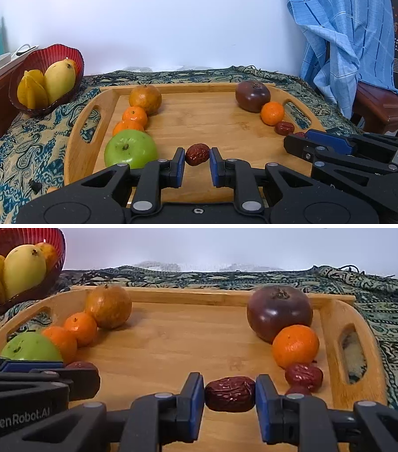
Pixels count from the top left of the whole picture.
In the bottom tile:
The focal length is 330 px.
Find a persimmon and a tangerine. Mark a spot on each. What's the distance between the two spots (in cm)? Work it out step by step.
Persimmon: at (279, 313), depth ≈ 29.9 cm
Tangerine: at (295, 346), depth ≈ 26.3 cm
Gap in the image plane ≈ 2.7 cm
Depth gap = 29.9 - 26.3 = 3.6 cm
Total distance = sqrt(gap in the image plane^2 + depth gap^2) = sqrt(2.7^2 + 3.6^2) = 4.5 cm
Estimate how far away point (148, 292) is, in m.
0.408
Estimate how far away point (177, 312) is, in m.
0.384
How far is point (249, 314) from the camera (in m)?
0.319
